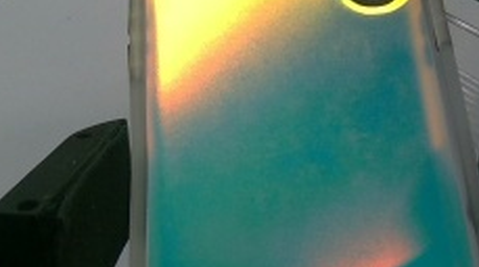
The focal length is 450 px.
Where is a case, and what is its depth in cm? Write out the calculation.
Pixel: (295, 184)
Edge pixels: (131, 143), (470, 140)
Apparent size = √((470 − 131)² + (143 − 140)²) = 339 px
Real size ≈ 6.5 cm
Distance = focal length × real size ÷ apparent size = 450 × 6.5 ÷ 339 = 8.6 cm
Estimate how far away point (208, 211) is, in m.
0.082
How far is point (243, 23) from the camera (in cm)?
9.1
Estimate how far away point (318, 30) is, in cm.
9.1
